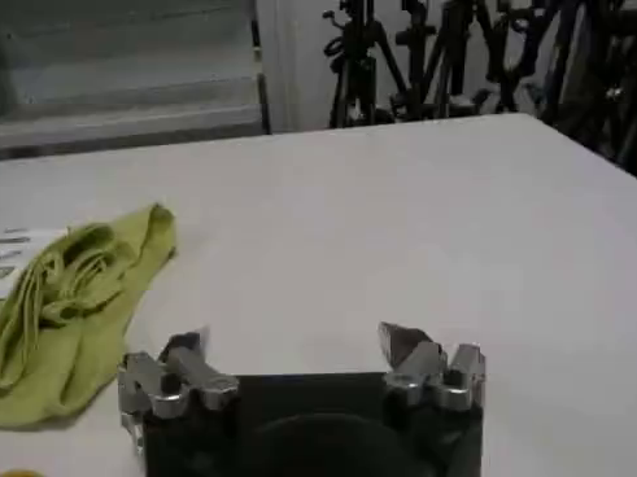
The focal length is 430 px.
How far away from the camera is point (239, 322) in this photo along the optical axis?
0.958 feet

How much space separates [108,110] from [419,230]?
113.5cm

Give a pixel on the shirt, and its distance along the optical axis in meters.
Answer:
[12, 313], 0.263 meters

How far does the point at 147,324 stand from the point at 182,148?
1.326 feet

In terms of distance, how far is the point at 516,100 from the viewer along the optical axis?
1.406 meters

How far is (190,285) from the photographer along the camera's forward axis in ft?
1.091

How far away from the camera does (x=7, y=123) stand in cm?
121.3

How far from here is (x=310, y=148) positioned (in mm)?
584

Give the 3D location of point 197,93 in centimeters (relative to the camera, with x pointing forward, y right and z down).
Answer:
(126.9, -36.3, -43.2)

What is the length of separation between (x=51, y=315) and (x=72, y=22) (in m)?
1.376

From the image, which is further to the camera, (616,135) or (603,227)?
(616,135)

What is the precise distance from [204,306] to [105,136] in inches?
37.83

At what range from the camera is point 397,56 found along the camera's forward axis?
4.538 ft

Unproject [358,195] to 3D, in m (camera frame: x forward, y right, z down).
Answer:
(0.453, 0.041, -0.045)

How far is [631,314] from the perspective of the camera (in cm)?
27.5

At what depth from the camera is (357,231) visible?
1.274ft

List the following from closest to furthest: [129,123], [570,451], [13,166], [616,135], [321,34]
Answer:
[570,451], [13,166], [129,123], [616,135], [321,34]

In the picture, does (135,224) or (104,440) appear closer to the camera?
(104,440)
